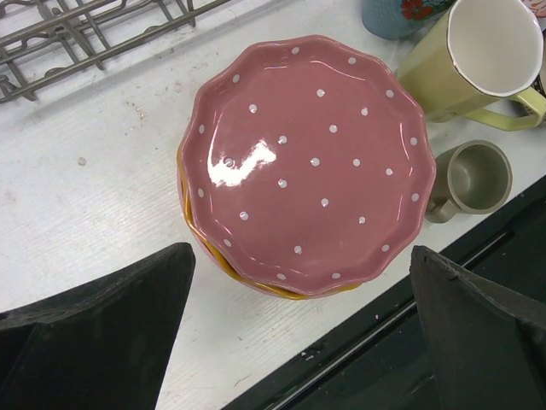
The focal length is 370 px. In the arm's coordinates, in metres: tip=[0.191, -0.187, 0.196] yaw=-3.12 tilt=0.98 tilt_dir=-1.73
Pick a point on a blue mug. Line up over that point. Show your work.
Blue mug: at (394, 17)
Going straight down, the gripper lands at: (261, 243)
Gap right in the image: about 0.111 m
Gap up in the image: about 0.194 m
Image right, in the arm's axes = (cos(yaw), sin(yaw)) = (cos(-3.12), sin(-3.12)) = (-1.000, -0.022)
Image up, in the arm's axes = (-sin(yaw), cos(yaw)) = (0.022, -1.000)
Move = gap right * image right + gap up * image up = 0.111 * (-1.000, -0.022) + 0.194 * (0.022, -1.000) = (-0.107, -0.196) m
Goal = tip + move = (0.191, -0.187) + (-0.107, -0.196) = (0.084, -0.383) m
Length of the move = sqrt((-0.107)^2 + (-0.196)^2) = 0.223 m
Lined up already (within 0.02 m)? 0.223 >= 0.02, so no
